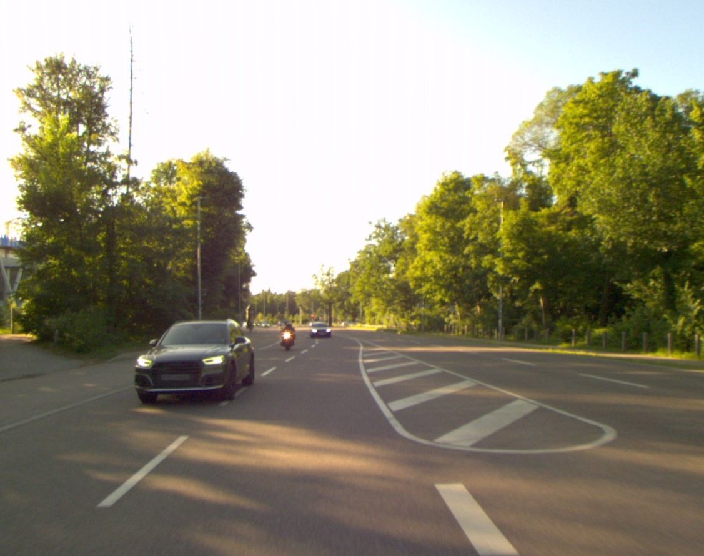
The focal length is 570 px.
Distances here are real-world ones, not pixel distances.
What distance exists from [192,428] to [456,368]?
428 inches

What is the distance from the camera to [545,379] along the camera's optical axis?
14570 millimetres

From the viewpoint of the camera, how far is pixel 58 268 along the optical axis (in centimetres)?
2906

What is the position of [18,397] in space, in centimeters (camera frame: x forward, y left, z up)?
(1345, 830, -296)

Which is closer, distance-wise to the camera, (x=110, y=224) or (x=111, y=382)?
(x=111, y=382)

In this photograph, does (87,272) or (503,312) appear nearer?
(87,272)

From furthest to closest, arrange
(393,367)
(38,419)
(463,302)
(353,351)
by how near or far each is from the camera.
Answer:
(463,302) → (353,351) → (393,367) → (38,419)

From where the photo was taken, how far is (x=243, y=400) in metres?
11.8

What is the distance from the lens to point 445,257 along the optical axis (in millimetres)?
57550

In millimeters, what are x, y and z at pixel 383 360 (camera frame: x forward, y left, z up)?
(22269, -1141, -3309)

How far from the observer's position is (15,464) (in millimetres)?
6725

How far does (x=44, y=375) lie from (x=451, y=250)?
140 feet

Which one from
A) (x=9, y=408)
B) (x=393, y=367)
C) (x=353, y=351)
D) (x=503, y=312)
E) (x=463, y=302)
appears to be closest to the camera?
(x=9, y=408)

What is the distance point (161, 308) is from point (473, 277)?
26490 millimetres

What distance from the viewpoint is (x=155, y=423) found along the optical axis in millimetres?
9352

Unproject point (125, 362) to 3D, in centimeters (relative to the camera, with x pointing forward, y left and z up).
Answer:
(2435, 1009, -378)

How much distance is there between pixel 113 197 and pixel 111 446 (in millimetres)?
26409

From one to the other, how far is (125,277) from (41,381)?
14091 millimetres

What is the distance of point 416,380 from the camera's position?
15038mm

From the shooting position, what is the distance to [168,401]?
12.0 m

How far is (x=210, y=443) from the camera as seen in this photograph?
7.74 m

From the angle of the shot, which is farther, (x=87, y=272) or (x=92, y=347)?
(x=87, y=272)

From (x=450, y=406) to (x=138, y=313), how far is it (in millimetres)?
34510
